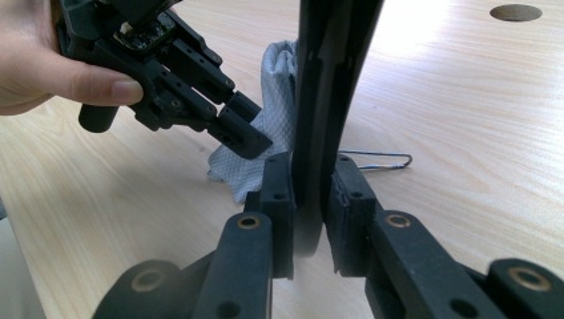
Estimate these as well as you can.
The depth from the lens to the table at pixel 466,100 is 25.0 cm.
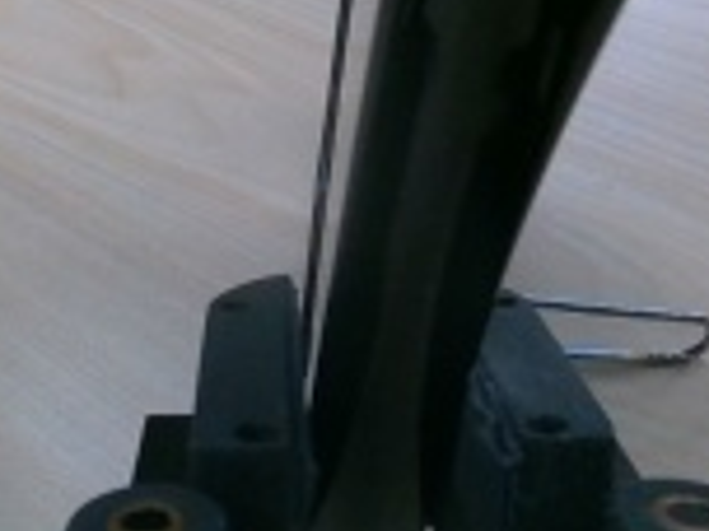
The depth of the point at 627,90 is 28.7 cm.
